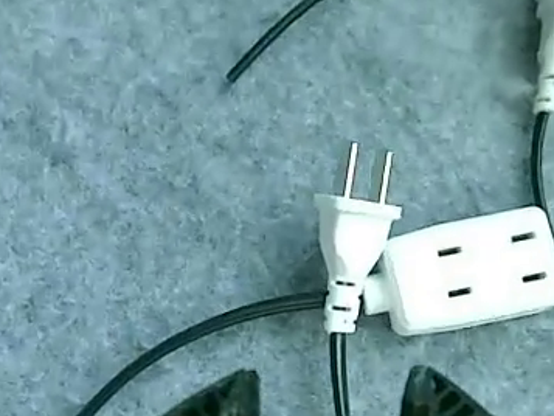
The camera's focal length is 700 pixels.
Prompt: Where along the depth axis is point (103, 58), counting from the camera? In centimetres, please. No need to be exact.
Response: 23 cm.

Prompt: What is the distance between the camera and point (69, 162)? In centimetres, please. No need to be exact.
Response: 22 cm.

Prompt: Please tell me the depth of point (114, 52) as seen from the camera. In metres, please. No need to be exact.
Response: 0.23 m.

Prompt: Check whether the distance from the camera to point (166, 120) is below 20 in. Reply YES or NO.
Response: YES.

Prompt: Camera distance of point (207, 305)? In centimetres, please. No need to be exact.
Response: 21 cm.

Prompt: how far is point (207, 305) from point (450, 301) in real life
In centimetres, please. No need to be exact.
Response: 7 cm.

